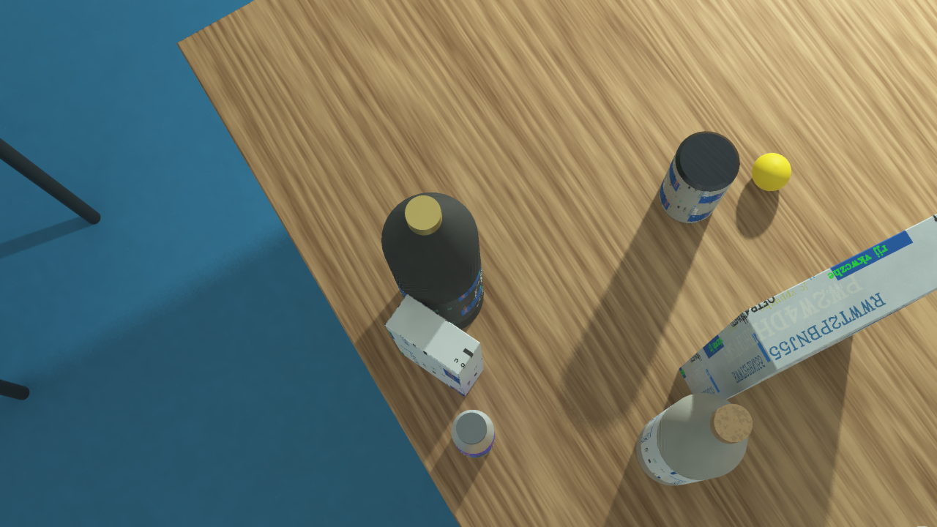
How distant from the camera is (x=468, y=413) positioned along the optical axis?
38.38 inches

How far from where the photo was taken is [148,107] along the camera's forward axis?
2.143m

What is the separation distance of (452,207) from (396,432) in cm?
114.0

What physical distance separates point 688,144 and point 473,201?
25.7cm

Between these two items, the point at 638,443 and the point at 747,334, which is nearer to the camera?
the point at 747,334

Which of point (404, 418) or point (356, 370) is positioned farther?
point (356, 370)

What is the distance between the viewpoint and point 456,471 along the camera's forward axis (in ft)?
3.546

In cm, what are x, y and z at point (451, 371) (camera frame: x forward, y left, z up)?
(94.4, 1.6, -10.2)

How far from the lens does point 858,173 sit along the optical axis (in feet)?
3.768

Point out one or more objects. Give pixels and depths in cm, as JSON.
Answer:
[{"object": "bottle", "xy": [473, 433], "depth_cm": 97.0}, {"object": "can", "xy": [698, 176], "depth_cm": 102.6}]

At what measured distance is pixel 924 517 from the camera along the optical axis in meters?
1.052

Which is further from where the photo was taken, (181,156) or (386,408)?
(181,156)

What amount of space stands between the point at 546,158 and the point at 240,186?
3.558 feet

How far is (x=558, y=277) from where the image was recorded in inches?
44.51

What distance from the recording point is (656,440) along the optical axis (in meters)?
0.937

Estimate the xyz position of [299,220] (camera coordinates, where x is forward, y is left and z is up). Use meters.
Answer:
(1.158, 0.195, 0.050)

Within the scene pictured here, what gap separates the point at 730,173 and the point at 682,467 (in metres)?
0.316

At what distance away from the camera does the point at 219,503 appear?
1.930 meters
